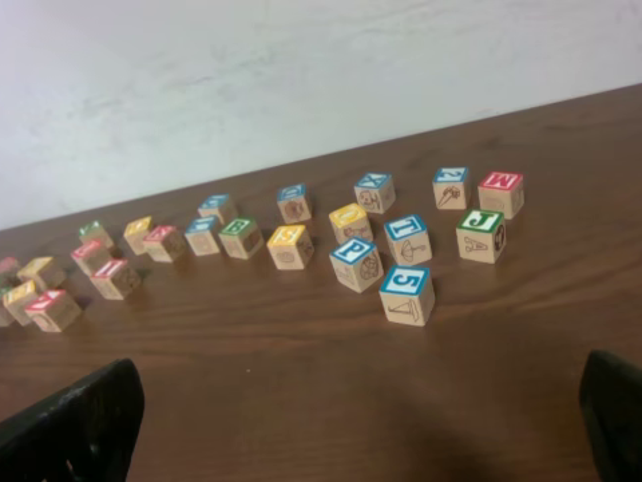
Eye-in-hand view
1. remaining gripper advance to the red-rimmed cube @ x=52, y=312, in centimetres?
27.2 centimetres
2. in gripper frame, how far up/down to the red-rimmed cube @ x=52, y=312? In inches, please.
Down 6.5 inches
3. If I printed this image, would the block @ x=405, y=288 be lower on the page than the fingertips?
Nope
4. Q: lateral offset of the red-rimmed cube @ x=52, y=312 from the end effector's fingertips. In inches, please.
Left 11.4 inches
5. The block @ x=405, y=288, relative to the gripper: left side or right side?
Right
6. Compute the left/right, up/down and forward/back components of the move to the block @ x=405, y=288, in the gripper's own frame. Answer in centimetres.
Right 3.6 centimetres, down 8.6 centimetres, forward 19.0 centimetres
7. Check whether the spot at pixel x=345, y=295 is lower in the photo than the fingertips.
Nope
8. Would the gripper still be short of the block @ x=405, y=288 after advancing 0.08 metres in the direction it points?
Yep
